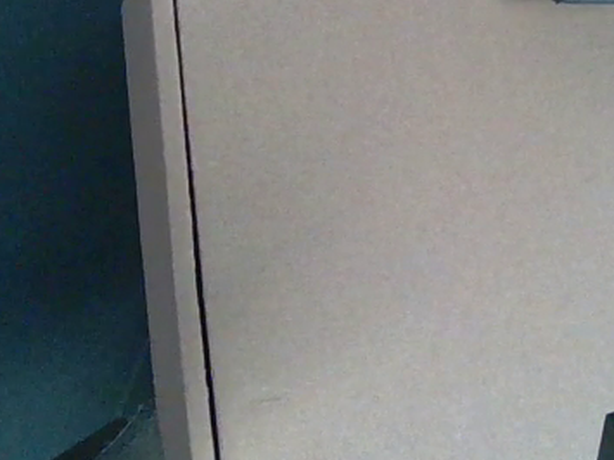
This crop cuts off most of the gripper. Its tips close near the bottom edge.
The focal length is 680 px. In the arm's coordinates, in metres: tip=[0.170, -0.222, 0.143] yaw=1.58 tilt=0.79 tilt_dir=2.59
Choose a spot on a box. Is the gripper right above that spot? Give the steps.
Box: at (462, 215)
Going straight down, the gripper lands at: (238, 414)
Error right in the image ≈ 0.062 m
Error up in the image ≈ 0.053 m
Image right, in the arm's axes = (cos(yaw), sin(yaw)) = (cos(1.58), sin(1.58)) = (-0.009, 1.000)
Image up, in the arm's axes = (-sin(yaw), cos(yaw)) = (-1.000, -0.009)
Move = error right × image right + error up × image up = 0.062 × (-0.009, 1.000) + 0.053 × (-1.000, -0.009) = (-0.054, 0.062) m
Target = tip + move = (0.170, -0.222) + (-0.054, 0.062) = (0.116, -0.160) m
Length of the move = √((-0.054)² + 0.062²) = 0.082 m
Lined up (within 0.02 m)? 0.082 ≥ 0.02, so no
